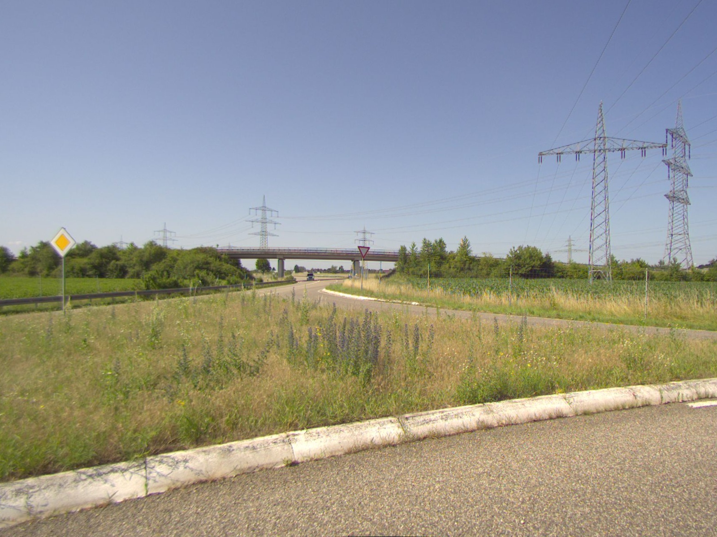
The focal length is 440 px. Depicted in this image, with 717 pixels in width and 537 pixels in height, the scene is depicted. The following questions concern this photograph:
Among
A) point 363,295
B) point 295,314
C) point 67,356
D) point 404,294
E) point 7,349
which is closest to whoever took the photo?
point 67,356

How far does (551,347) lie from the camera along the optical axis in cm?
688

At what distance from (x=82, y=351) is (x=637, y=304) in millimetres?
16865

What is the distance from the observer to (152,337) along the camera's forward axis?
24.0 ft

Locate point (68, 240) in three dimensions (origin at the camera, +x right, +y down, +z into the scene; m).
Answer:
(-7.83, -0.73, 12.55)

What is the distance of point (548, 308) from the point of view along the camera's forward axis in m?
16.9

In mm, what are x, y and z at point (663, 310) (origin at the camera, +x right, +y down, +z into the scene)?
(10741, 1445, 14856)

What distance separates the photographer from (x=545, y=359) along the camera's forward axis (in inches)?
242

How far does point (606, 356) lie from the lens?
18.7 ft

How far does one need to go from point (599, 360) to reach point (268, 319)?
21.8ft

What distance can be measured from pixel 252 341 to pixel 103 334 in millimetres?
2984

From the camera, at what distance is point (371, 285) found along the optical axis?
27984 millimetres

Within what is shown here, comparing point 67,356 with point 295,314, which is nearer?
point 67,356

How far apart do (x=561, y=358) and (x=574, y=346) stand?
1.17 metres

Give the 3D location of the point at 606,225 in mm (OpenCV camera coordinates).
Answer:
(42138, -6946, 72305)

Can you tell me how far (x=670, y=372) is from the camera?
546 centimetres

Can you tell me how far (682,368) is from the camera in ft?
18.7

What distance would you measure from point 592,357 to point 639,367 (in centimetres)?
56

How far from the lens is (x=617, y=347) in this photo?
19.1 feet

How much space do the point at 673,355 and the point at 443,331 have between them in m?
3.96

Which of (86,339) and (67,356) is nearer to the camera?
(67,356)

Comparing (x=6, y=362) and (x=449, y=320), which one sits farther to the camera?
(x=449, y=320)

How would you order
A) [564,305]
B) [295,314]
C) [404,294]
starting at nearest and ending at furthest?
[295,314], [564,305], [404,294]
